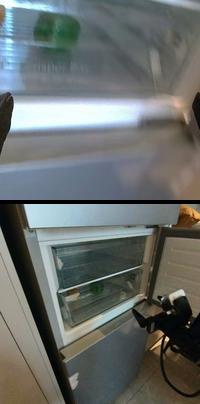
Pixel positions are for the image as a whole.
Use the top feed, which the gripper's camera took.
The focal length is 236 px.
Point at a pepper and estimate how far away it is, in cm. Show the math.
Location: (56, 30)
Opposite edges: (35, 25), (78, 36)
Apparent size = sqrt((78 - 35)^2 + (36 - 25)^2) = 44 px
Actual size: about 5.7 cm
Distance = focal length * actual size / apparent size = 236 * 5.7 / 44 = 30.6 cm
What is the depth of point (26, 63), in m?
0.308
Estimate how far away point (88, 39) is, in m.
0.318
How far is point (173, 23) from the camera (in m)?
0.344
